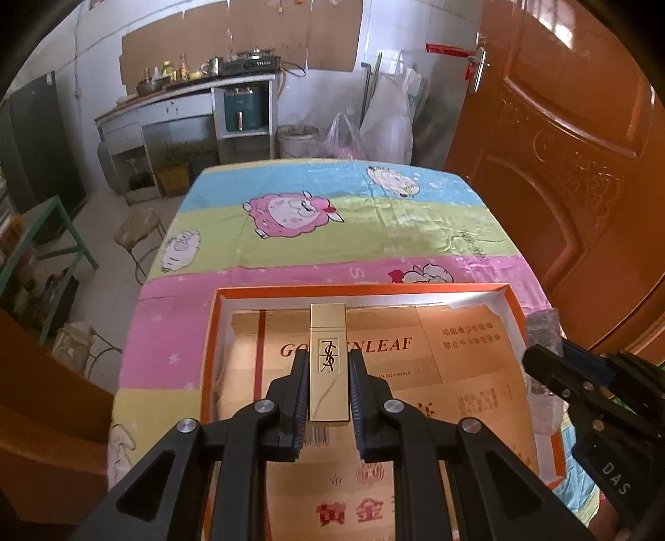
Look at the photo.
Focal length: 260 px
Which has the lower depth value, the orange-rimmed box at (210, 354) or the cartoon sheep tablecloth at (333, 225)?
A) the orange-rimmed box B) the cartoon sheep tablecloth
A
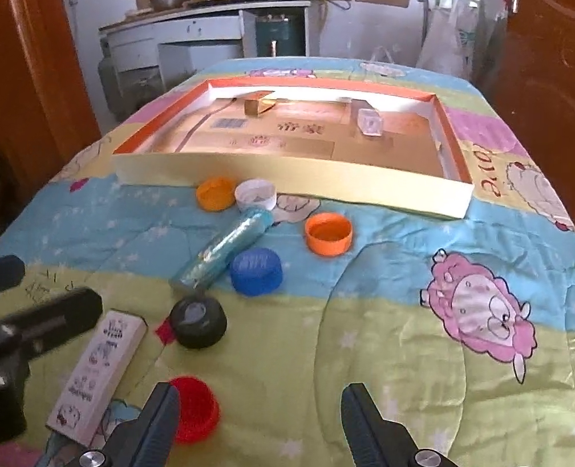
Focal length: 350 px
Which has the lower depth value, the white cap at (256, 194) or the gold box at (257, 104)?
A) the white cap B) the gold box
A
